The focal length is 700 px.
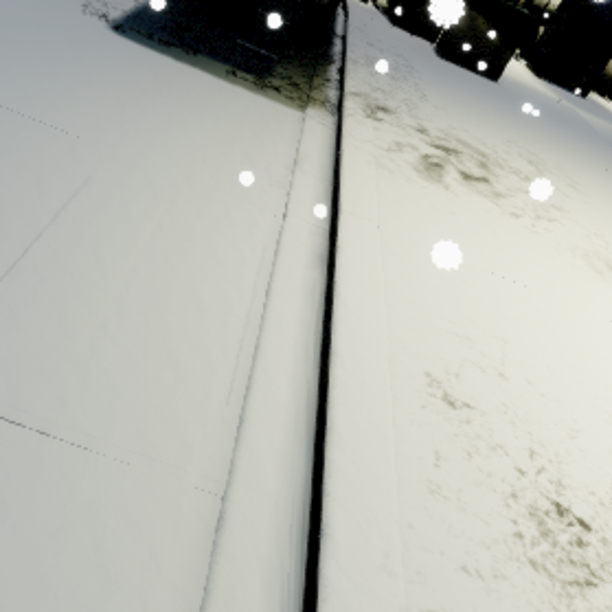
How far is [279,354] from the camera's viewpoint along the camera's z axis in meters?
4.20

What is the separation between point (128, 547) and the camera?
9.53 ft

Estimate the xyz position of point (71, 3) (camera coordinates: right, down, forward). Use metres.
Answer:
(-2.84, -3.67, 8.23)

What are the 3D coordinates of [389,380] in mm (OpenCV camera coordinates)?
(471, 415, 4049)

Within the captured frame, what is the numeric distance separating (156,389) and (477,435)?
5.91ft

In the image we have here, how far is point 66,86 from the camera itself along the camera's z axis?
20.5 ft

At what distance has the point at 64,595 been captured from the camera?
2.64 m

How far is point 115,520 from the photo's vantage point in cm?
298

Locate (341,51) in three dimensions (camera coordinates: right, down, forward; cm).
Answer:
(57, -426, 1151)

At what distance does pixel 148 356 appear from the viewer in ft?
12.6

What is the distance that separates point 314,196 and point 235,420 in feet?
10.0

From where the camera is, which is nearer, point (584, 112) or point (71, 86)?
point (71, 86)

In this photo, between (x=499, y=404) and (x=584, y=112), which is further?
(x=584, y=112)

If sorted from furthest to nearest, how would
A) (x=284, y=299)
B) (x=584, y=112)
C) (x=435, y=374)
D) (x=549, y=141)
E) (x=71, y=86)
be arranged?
(x=584, y=112), (x=549, y=141), (x=71, y=86), (x=284, y=299), (x=435, y=374)

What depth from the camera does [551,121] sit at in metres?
12.8

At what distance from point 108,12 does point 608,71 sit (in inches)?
624

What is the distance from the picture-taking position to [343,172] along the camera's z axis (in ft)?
21.2

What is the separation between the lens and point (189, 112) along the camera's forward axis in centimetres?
692

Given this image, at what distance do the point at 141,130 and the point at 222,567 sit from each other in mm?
4300

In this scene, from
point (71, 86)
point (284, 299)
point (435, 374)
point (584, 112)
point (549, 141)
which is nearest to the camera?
point (435, 374)

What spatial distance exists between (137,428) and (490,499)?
5.91 feet

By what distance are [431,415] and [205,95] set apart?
4918 millimetres

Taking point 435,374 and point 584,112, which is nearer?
point 435,374
